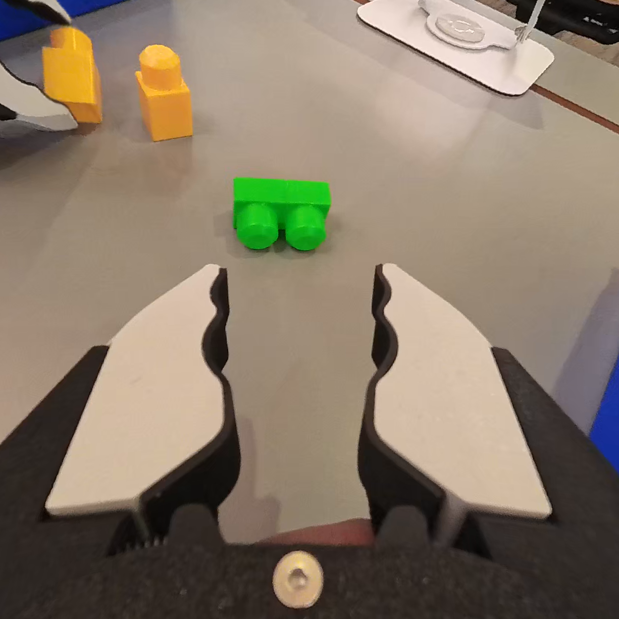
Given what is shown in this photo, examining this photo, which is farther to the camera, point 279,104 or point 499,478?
point 279,104

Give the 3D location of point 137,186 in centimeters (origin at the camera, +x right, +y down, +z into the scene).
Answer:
(-12.3, -8.8, 28.6)

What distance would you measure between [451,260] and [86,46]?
12.12 inches

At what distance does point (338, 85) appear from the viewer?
0.402 m

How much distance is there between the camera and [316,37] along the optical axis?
44.4 centimetres

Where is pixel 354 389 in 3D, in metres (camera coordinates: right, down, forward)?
(0.025, 0.045, 0.235)

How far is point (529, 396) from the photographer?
81mm

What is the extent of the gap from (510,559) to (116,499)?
2.23 inches

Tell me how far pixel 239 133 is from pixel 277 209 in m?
0.116

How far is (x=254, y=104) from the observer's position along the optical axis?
36.1cm

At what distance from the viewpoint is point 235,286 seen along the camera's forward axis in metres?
0.257

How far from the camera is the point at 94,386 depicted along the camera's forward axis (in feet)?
0.264

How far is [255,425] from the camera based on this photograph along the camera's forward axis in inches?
8.43

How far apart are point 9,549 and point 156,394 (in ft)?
0.100

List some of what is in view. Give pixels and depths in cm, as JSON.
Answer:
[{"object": "upright orange block", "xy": [164, 94], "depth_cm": 28.6}, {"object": "green block", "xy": [282, 212], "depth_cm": 26.7}, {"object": "bench", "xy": [447, 170], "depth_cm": 35.8}]

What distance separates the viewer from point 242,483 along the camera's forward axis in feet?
0.651
